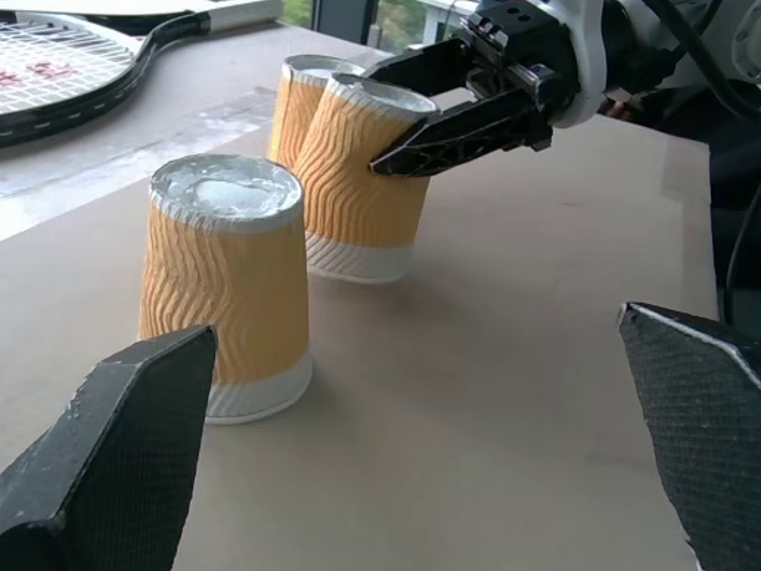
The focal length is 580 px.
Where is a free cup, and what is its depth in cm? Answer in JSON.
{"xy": [224, 289], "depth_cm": 19.8}
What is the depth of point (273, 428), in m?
0.22
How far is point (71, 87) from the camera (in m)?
0.44
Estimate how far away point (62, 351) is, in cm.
23.5
